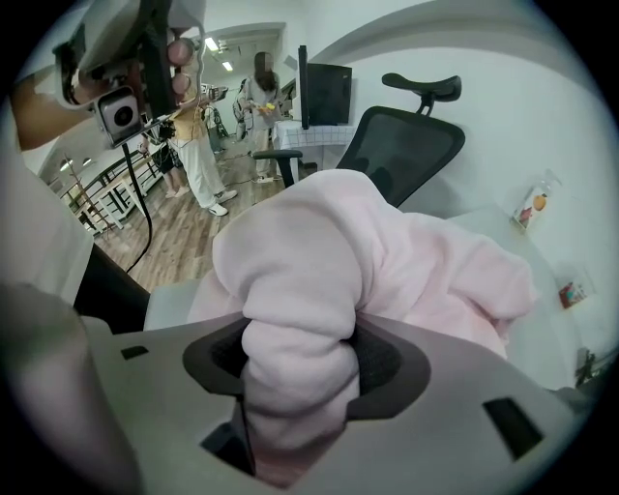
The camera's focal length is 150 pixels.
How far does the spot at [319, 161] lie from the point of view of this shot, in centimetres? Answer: 195.3cm
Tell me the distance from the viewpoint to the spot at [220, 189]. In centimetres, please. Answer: 162.9cm
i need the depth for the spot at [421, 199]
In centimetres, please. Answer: 68.1cm
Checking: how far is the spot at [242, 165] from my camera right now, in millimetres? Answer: 2522mm
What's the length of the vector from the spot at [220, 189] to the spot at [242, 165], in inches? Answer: 48.8in
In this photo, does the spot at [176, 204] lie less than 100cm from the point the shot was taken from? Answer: No
